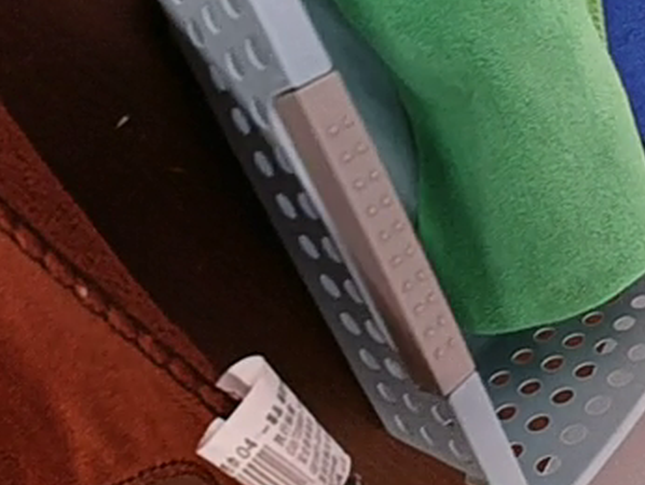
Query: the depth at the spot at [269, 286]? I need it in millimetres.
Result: 216
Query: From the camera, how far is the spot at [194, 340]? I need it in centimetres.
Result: 20.3
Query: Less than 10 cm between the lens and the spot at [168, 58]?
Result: nope
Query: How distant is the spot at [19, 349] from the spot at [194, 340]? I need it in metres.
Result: 0.057
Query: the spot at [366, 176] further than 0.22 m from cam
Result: nope
